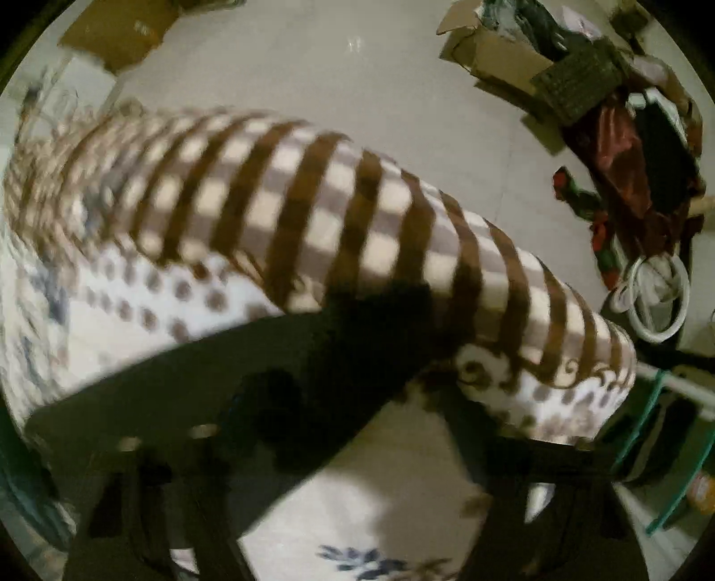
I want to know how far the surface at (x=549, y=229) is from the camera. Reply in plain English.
The distance from the camera to the surface at (x=549, y=229) is 520 millimetres.
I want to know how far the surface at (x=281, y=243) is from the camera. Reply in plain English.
The distance from the camera to the surface at (x=281, y=243) is 81 millimetres.
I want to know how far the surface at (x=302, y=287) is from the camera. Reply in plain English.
The distance from the camera to the surface at (x=302, y=287) is 84 millimetres.
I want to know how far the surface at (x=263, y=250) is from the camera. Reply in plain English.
The distance from the camera to the surface at (x=263, y=250) is 82 millimetres.
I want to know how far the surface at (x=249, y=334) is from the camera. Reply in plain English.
The distance from the camera to the surface at (x=249, y=334) is 86 millimetres.
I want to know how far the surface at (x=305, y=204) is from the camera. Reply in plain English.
The distance from the camera to the surface at (x=305, y=204) is 81 millimetres.
